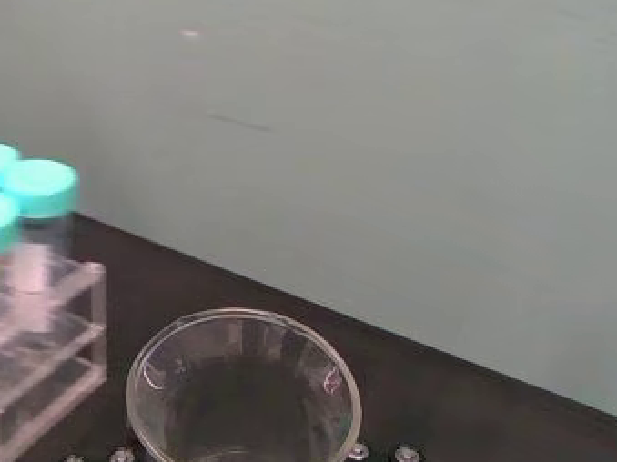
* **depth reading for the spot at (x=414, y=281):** 75 centimetres
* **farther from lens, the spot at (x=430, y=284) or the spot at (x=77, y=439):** the spot at (x=430, y=284)
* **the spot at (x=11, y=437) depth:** 33 centimetres
